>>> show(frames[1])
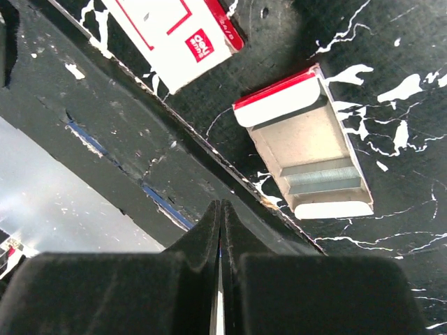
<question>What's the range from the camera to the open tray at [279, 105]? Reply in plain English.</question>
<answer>The photo places the open tray at [279, 105] at a depth of 0.110 metres.</answer>
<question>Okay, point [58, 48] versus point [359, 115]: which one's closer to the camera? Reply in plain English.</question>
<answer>Comparing how far point [58, 48] and point [359, 115] are from the camera, the nearer is point [359, 115].</answer>
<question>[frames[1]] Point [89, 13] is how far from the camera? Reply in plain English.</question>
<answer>The distance from the camera to point [89, 13] comes out to 0.131 metres.</answer>
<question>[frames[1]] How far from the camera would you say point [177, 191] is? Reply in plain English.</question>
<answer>From the lens, point [177, 191] is about 0.201 metres away.</answer>
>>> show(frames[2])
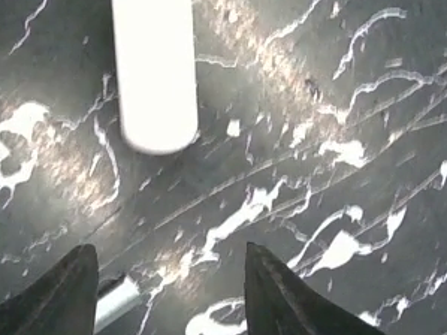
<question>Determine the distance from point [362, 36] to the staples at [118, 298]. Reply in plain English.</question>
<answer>The Euclidean distance from point [362, 36] to the staples at [118, 298] measures 0.164 metres.</answer>
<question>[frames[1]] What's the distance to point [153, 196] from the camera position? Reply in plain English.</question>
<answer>The distance from the camera to point [153, 196] comes out to 0.214 metres.</answer>
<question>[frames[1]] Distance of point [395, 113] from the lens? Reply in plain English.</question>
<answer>The z-distance from the camera to point [395, 113] is 0.106 metres.</answer>
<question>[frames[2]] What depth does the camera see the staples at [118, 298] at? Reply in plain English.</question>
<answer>From the look of it, the staples at [118, 298] are 0.280 metres from the camera.</answer>
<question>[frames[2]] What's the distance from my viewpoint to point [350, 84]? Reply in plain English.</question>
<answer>Looking through the camera, point [350, 84] is about 0.267 metres away.</answer>
